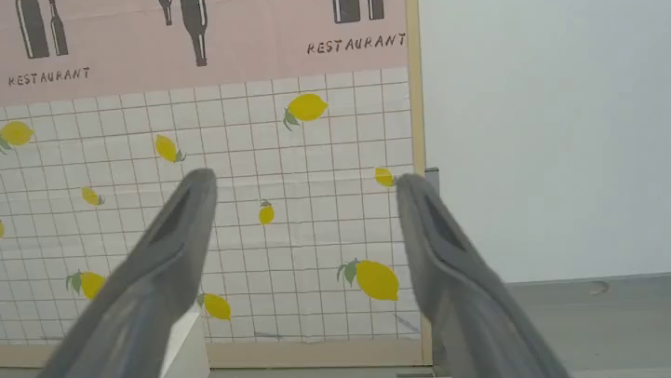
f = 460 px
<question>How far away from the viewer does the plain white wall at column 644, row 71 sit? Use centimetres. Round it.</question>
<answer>Looks like 98 centimetres.</answer>
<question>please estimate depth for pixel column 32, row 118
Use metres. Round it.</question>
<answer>0.86 metres from the camera.</answer>
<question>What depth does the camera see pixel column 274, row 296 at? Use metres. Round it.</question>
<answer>Its depth is about 0.97 metres.</answer>
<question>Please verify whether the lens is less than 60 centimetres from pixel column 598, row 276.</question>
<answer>no</answer>
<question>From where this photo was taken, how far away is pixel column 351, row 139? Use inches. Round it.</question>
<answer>The camera is 34 inches from pixel column 351, row 139.</answer>
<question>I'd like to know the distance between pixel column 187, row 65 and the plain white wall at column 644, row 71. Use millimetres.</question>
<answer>Roughly 923 millimetres.</answer>
